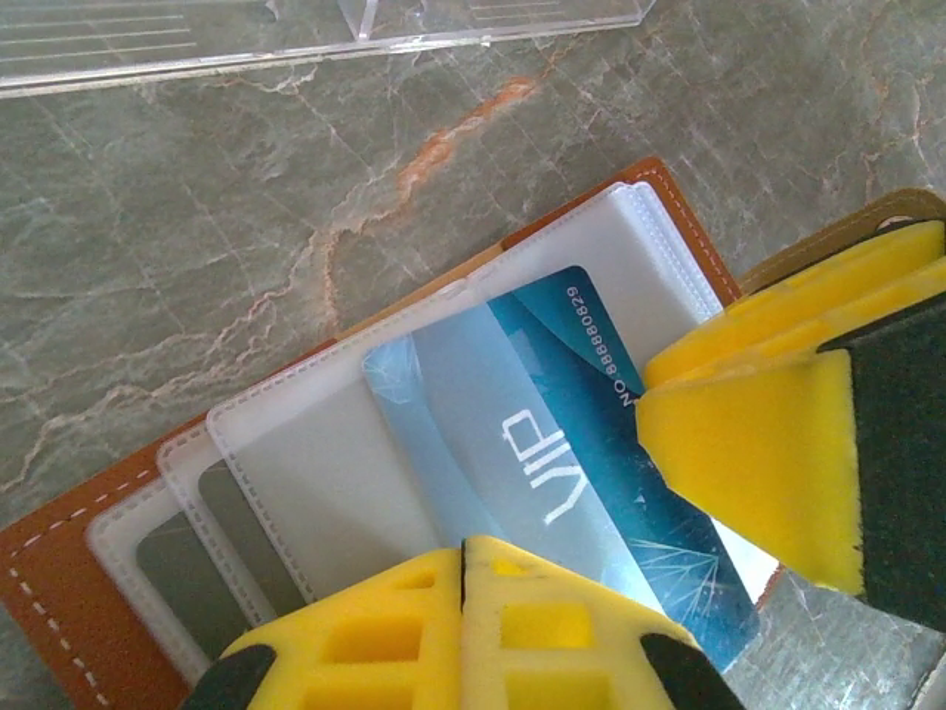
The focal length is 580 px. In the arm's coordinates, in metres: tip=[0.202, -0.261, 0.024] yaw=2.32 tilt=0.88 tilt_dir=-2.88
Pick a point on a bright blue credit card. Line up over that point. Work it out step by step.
Bright blue credit card: at (507, 398)
Going straight down, the gripper lands at: (434, 567)
Offset right in the picture ≈ 0.010 m
Offset up in the picture ≈ 0.029 m
Picture right, in the arm's axes = (cos(yaw), sin(yaw)) = (cos(2.32), sin(2.32)) = (-0.681, 0.732)
Picture up, in the arm's axes = (-sin(yaw), cos(yaw)) = (-0.732, -0.681)
Move = offset right * picture right + offset up * picture up = 0.010 * (-0.681, 0.732) + 0.029 * (-0.732, -0.681) = (-0.028, -0.012) m
Goal = tip + move = (0.202, -0.261) + (-0.028, -0.012) = (0.174, -0.273) m
Distance to move = sqrt((-0.028)^2 + (-0.012)^2) = 0.030 m
Lined up already (within 0.02 m)? 0.030 >= 0.02, so no
